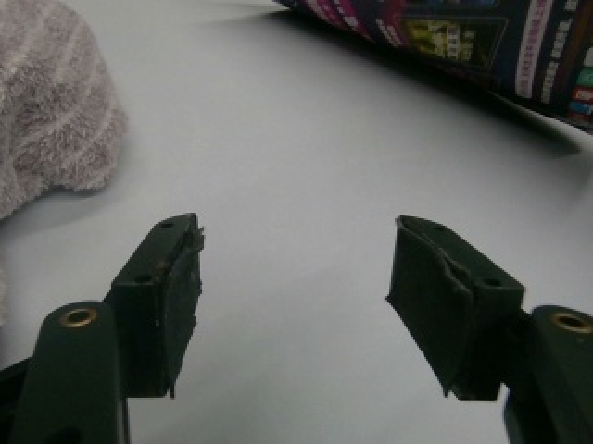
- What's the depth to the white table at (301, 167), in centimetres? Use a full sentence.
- The distance from the camera to the white table at (301, 167) is 22.2 centimetres.
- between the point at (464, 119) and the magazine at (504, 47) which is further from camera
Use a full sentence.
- Ranking the point at (464, 119) and the magazine at (504, 47) by depth, the farther comes out as the point at (464, 119).
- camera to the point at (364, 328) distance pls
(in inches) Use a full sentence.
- From the lens, the point at (364, 328) is about 6.5 inches away.
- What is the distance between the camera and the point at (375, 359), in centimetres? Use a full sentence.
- In camera coordinates, the point at (375, 359) has a depth of 15.8 centimetres.
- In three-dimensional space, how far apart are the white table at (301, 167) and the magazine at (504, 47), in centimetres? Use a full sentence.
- As the crow flies, the white table at (301, 167) to the magazine at (504, 47) is 15.4 centimetres.
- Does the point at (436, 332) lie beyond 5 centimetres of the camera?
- yes
